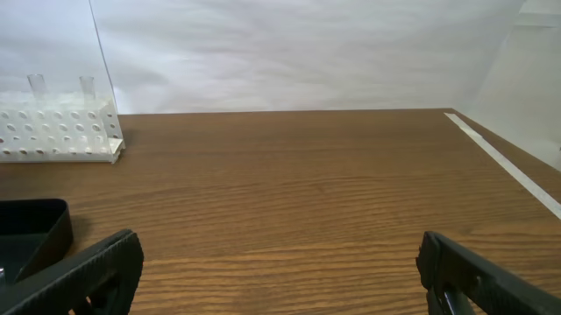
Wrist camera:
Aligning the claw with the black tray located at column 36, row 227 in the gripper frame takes 10.5 in left and 5.4 in down.
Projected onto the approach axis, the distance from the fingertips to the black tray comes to 6.3 in.
